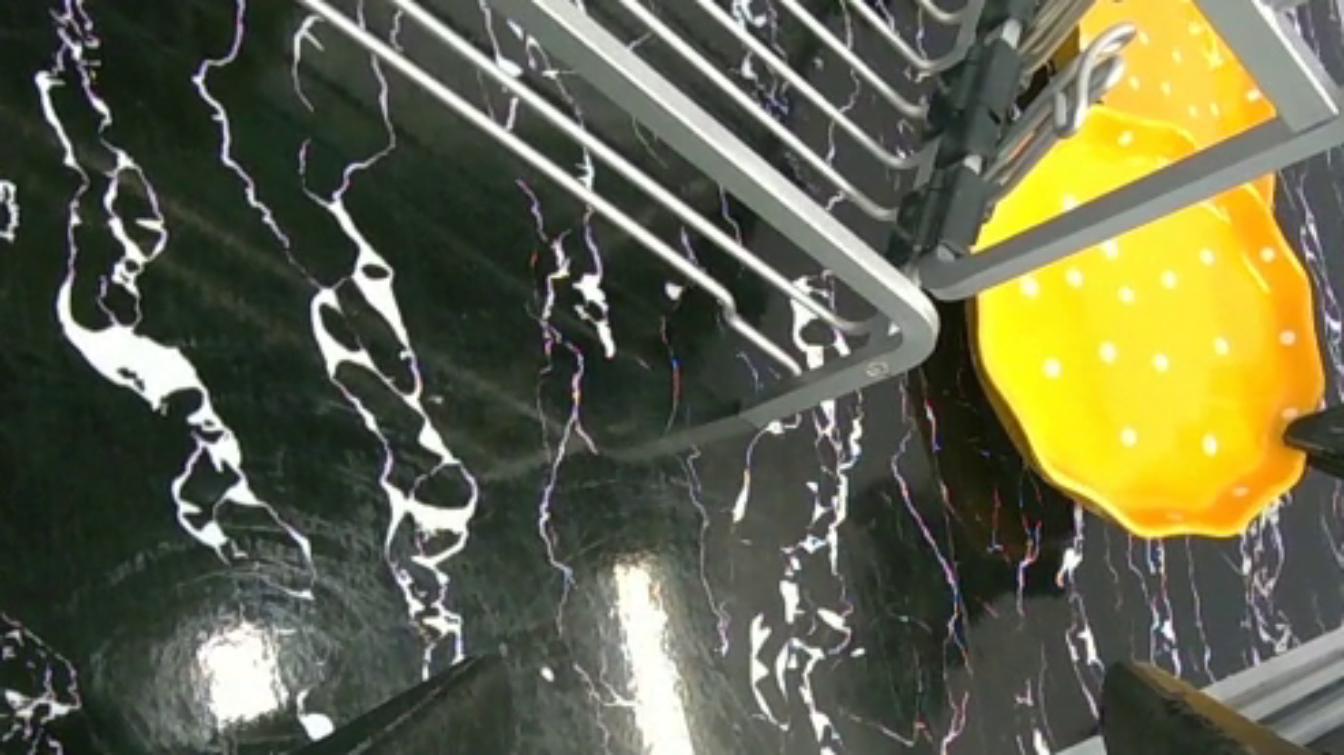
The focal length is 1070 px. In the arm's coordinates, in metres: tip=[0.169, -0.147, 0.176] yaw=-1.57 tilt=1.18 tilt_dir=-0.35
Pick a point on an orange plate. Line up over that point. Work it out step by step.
Orange plate: pixel (1146, 363)
Where the gripper would land: (393, 698)
Gap right in the image: about 0.307 m
Gap up in the image: about 0.158 m
Image right, in the arm's axes = (cos(yaw), sin(yaw)) = (cos(-1.57), sin(-1.57)) = (0.001, -1.000)
Image up, in the arm's axes = (-sin(yaw), cos(yaw)) = (1.000, 0.001)
Move = gap right * image right + gap up * image up = 0.307 * (0.001, -1.000) + 0.158 * (1.000, 0.001) = (0.158, -0.307) m
Target = tip + move = (0.169, -0.147) + (0.158, -0.307) = (0.327, -0.454) m
Distance to move = sqrt(0.158^2 + (-0.307)^2) = 0.345 m
Already lined up (within 0.02 m)? 0.345 >= 0.02, so no
